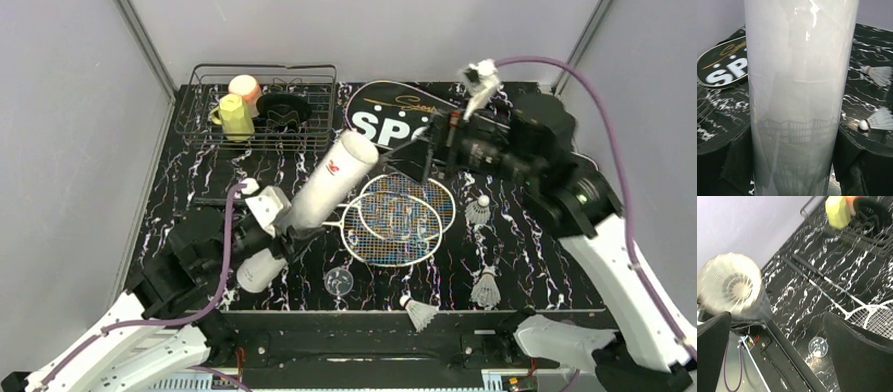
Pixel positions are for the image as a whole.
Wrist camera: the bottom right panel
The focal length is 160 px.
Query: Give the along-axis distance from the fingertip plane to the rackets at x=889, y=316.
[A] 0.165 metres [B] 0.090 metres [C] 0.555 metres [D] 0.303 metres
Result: [A]
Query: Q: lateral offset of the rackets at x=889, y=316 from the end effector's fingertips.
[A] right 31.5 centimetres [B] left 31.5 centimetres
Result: [A]
